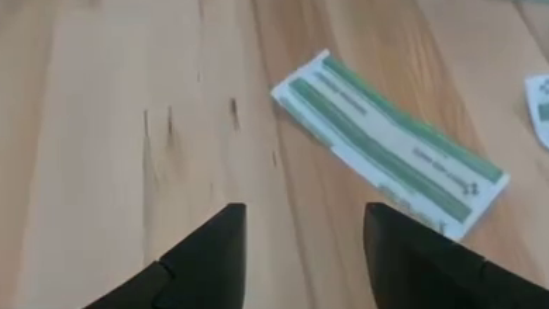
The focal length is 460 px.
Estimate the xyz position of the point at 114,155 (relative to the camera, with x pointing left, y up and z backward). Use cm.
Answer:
(6.3, 0.0, -17.8)

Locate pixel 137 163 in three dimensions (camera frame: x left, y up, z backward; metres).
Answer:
(0.053, -0.003, -0.176)

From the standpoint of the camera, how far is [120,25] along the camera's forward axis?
0.703 ft

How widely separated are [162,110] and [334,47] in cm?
8.1

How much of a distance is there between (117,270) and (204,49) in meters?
0.103

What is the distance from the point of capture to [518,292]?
65mm

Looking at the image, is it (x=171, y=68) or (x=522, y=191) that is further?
(x=171, y=68)

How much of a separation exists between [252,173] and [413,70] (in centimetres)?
8.3

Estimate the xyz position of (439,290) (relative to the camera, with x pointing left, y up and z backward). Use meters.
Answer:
(-0.025, -0.021, -0.071)

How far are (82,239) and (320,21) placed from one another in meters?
0.138

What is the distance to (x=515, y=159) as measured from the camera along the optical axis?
0.568 feet

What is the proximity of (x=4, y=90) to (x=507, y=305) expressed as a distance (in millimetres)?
206

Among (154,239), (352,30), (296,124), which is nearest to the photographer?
(154,239)

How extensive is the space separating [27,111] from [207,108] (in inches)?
3.02

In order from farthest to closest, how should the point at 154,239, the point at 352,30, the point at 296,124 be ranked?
the point at 352,30 → the point at 296,124 → the point at 154,239

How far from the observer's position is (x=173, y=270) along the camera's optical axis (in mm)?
71

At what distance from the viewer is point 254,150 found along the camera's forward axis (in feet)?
0.583

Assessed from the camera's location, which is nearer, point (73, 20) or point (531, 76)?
point (531, 76)

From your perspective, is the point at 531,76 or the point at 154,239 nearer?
the point at 154,239

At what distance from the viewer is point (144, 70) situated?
199mm

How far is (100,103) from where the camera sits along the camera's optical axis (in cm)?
19.1

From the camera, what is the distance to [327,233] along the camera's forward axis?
6.31 inches

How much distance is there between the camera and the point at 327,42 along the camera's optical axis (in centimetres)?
20.5
